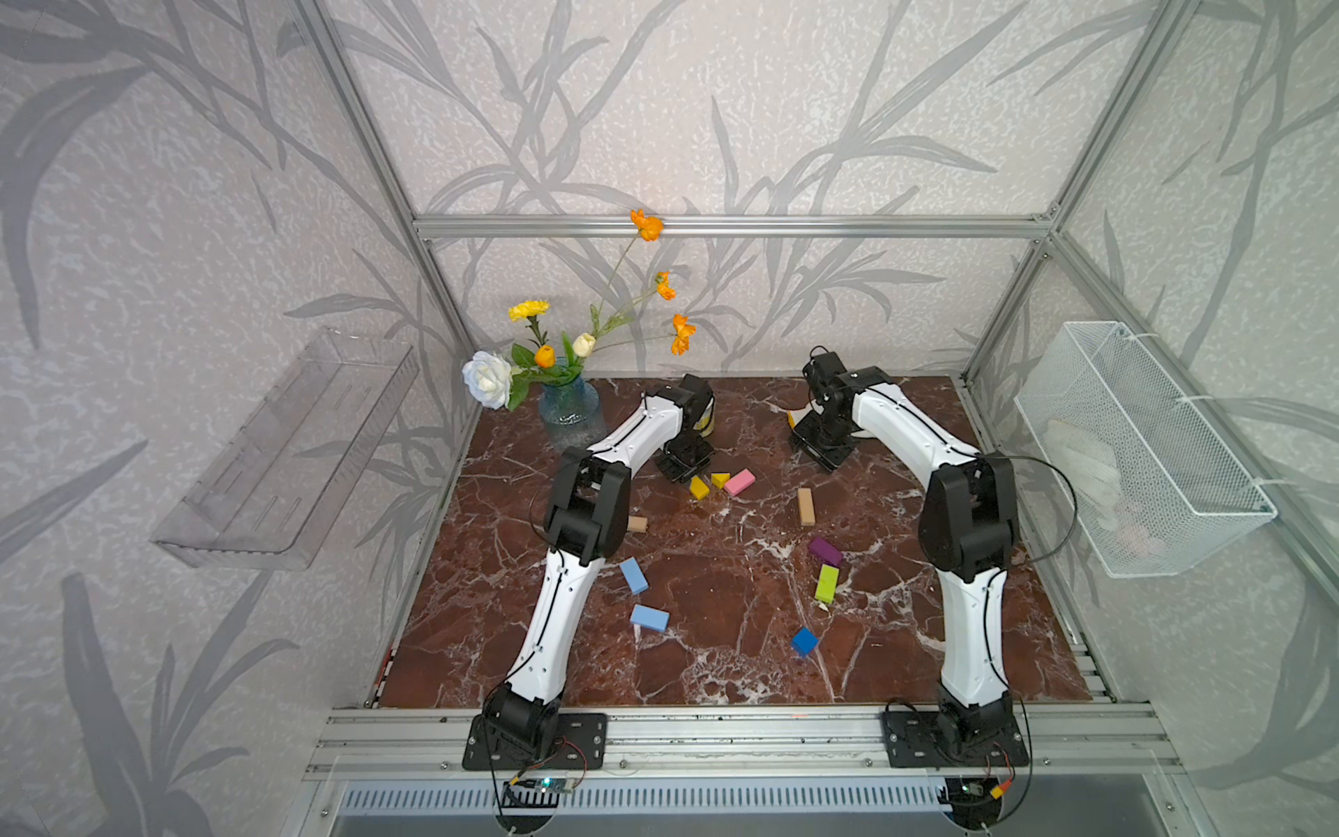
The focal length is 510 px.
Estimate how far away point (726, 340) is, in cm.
120.2
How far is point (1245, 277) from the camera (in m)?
0.650
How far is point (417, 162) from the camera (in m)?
0.884
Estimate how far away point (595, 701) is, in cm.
78.9
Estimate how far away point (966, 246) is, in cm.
102.5
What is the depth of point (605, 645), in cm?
84.2
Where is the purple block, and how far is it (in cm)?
(828, 551), 94.8 cm
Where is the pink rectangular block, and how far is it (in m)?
(739, 483), 1.034 m
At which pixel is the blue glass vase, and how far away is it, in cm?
(575, 403), 101.2 cm
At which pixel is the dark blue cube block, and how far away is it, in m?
(804, 642), 0.839 m
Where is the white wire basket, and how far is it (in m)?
(1167, 496), 0.611 m
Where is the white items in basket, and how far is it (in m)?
(1088, 464), 0.788 m
